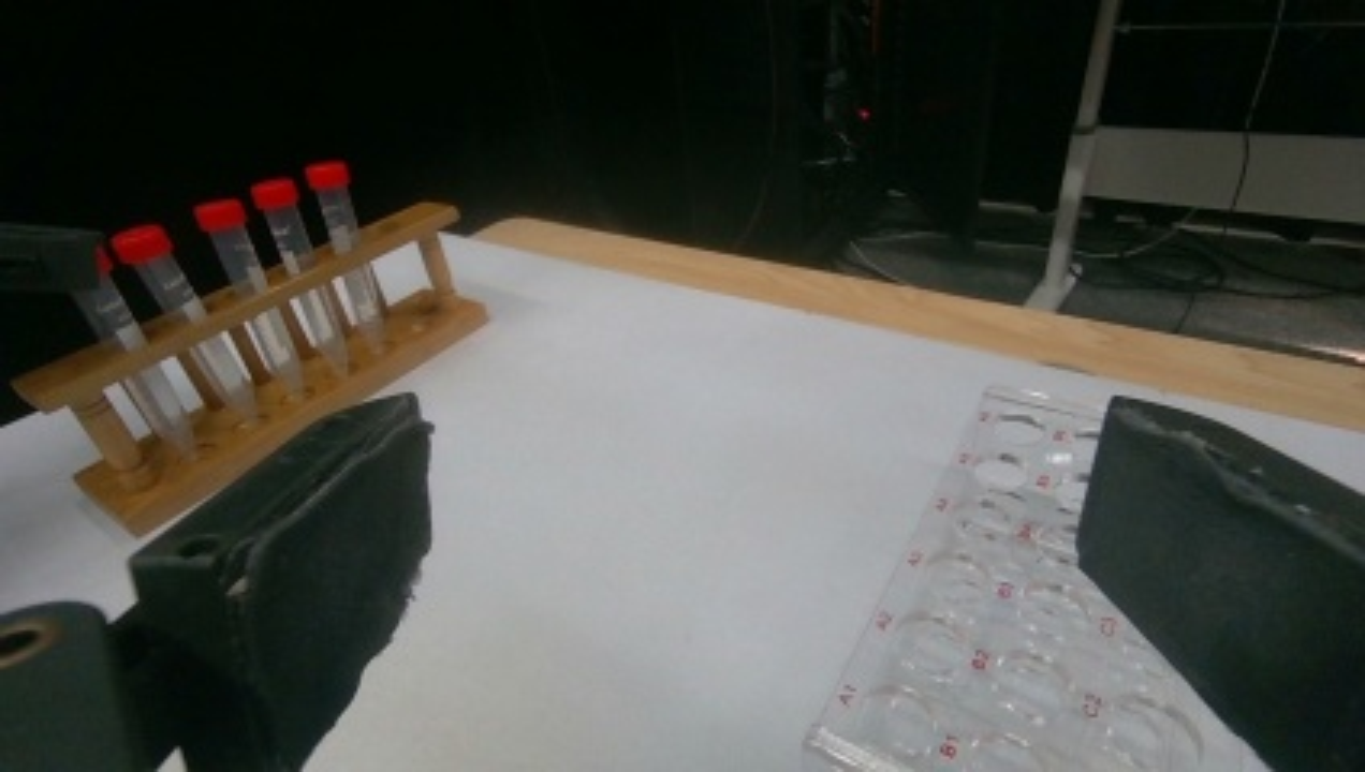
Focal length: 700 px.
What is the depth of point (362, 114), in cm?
127.9
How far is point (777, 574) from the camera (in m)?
0.28
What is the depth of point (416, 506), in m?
0.08
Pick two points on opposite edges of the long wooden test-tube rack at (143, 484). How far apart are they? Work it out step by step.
Actual size ~ 21.9 cm
Edge pixels: (97, 448), (457, 291)
Size in the image = sqrt((457 - 97)**2 + (448 - 291)**2) = 393 px
